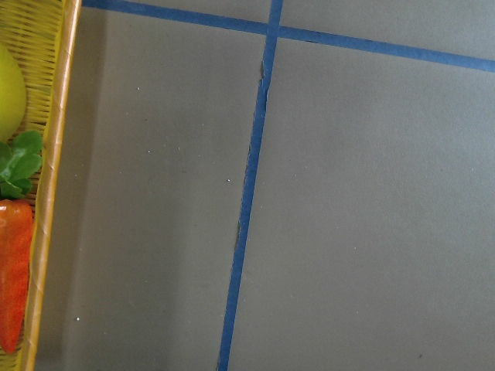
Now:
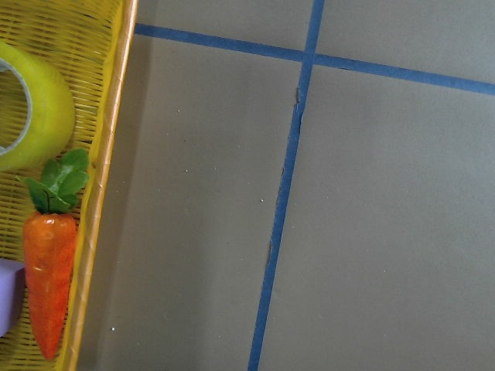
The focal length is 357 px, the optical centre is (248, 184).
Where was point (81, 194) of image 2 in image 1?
[36, 179]
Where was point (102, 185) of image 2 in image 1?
[54, 166]
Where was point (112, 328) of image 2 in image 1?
[77, 318]
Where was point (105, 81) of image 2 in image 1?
[56, 57]
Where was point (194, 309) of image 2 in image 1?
[162, 295]
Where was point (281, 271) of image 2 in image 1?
[251, 252]
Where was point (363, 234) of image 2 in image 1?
[333, 212]
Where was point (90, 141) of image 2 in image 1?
[44, 123]
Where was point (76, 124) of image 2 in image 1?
[28, 104]
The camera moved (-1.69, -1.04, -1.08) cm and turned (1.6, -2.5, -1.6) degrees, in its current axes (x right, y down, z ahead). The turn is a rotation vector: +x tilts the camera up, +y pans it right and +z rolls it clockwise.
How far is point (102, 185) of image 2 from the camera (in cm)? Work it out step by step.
Match in image 1: (54, 166)
Lens distortion: small
Without the rotation = (54, 166) rotated by (-1.6, 2.5, 1.6) degrees = (74, 171)
Shift in x = 74 − 102 = -28 px
Pixels from centre = 74 − 248 = -174 px
Depth = (focal length × move right − pixels from centre × move ahead) ÷ shift = (357 × (-1.69) − (-174) × (-1.08)) ÷ (-28) = (-603.33 − 187.92) ÷ (-28) = -791.25 ÷ (-28) = 28.3 cm
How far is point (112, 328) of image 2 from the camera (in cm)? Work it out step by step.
Match in image 1: (77, 318)
Lens distortion: small
Without the rotation = (77, 318) rotated by (-1.6, 2.5, 1.6) degrees = (90, 322)
Shift in x = 90 − 112 = -22 px
Pixels from centre = 90 − 248 = -158 px
Depth = (focal length × move right − pixels from centre × move ahead) ÷ shift = (357 × (-1.69) − (-158) × (-1.08)) ÷ (-22) = (-603.33 − 170.64) ÷ (-22) = -773.97 ÷ (-22) = 35.2 cm
